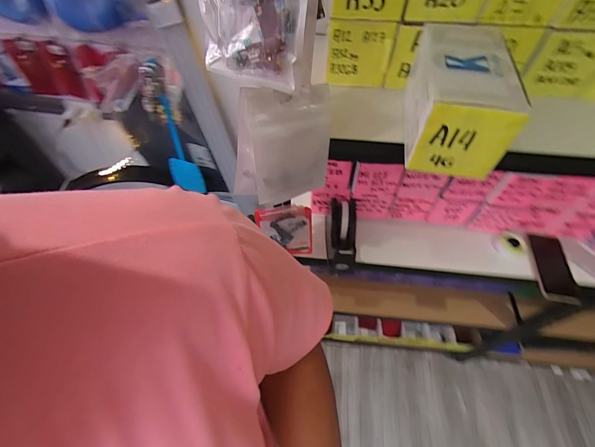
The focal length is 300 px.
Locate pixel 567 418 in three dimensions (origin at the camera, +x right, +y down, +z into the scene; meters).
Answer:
(1.124, 0.810, 1.260)

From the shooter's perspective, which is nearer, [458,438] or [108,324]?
[108,324]

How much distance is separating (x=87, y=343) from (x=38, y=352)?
15 mm

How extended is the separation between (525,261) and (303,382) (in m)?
0.62

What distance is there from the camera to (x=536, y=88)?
0.46 m

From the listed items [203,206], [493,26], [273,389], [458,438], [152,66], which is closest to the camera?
[203,206]

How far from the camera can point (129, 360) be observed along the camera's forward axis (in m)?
0.13

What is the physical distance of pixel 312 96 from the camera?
0.36 meters

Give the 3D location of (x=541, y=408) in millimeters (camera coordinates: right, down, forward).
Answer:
(1039, 784, 1289)

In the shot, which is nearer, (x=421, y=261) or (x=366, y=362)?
(x=421, y=261)

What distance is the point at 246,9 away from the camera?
0.25m

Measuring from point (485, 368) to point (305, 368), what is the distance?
1.35 meters

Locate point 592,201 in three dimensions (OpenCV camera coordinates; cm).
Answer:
(61.7, -4.5, 63.4)

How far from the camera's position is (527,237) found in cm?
75.8

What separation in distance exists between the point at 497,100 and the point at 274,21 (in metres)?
0.23

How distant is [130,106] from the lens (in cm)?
78.5

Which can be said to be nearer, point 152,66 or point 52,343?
point 52,343

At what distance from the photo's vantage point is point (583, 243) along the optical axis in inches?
28.48

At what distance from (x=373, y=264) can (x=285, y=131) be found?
0.44 m

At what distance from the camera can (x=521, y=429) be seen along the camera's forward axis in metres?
1.28

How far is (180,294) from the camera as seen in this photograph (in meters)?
0.14

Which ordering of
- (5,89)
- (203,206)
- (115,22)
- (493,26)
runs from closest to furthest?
1. (203,206)
2. (493,26)
3. (115,22)
4. (5,89)

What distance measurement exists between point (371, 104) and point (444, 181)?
0.29m
